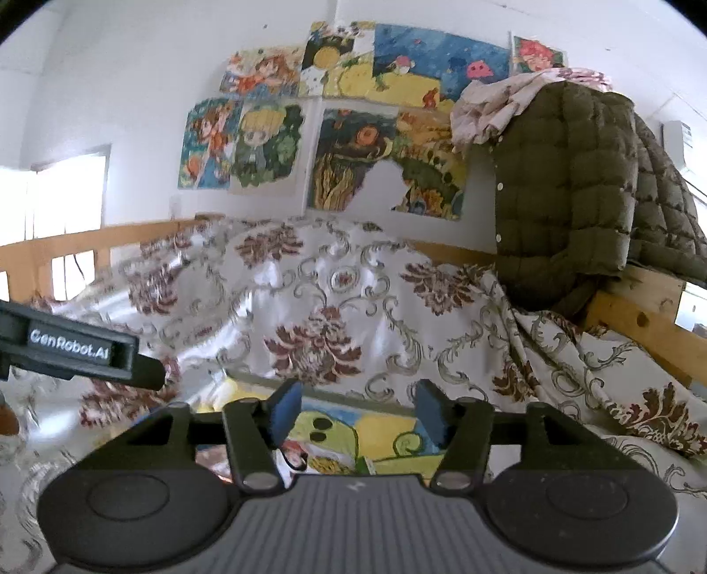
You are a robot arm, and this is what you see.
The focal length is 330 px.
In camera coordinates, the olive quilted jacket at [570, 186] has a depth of 23.0 inches.
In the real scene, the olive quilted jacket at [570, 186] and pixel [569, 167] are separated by 1.8 inches, point to point.
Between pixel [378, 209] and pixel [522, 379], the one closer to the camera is pixel [522, 379].
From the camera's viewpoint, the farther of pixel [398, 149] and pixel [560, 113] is pixel [398, 149].
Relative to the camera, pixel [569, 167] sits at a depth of 22.8 inches.
